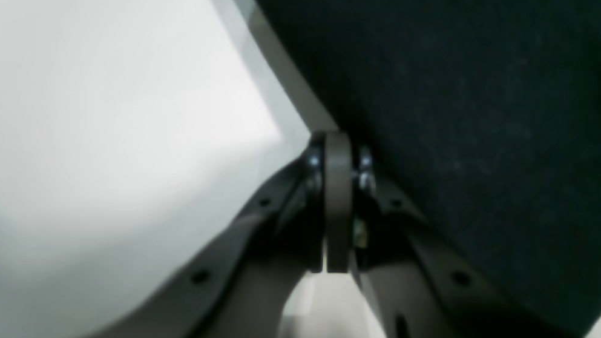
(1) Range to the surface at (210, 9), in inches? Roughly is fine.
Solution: I'd estimate 5 in.
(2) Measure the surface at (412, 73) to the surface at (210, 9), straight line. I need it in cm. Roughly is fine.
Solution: The distance is about 8 cm.
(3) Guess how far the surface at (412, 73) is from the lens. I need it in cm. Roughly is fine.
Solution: About 12 cm from the camera.
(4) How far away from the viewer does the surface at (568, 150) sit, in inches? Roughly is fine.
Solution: About 5 in.
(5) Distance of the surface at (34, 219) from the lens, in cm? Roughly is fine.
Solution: Roughly 12 cm.
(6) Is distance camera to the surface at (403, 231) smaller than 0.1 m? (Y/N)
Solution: Y
